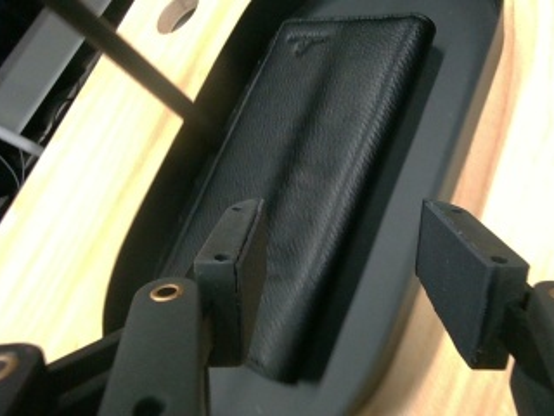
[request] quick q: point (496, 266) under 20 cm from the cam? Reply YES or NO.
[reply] YES.
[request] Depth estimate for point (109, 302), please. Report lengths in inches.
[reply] About 8.0 in.
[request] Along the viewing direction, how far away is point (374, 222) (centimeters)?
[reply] About 17.3 cm.
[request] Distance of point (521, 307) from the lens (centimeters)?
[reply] About 7.0 cm.
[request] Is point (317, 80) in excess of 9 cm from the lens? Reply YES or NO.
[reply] YES.
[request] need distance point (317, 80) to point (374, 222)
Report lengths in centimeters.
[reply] About 8.3 cm.
